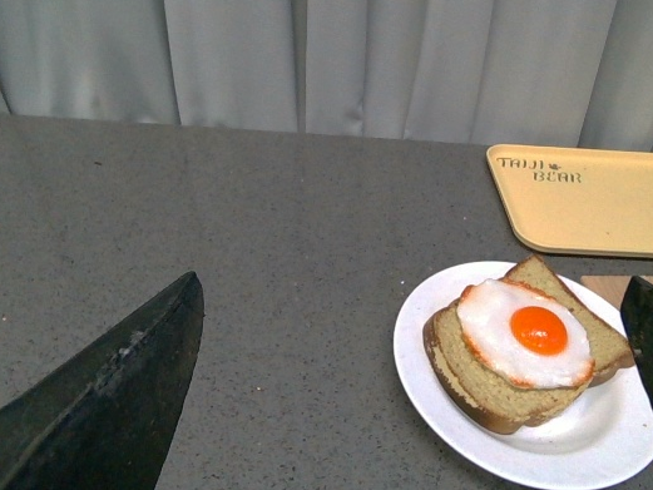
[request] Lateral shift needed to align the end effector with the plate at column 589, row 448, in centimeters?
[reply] 14.3 right
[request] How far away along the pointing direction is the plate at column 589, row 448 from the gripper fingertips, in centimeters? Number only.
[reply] 12.6
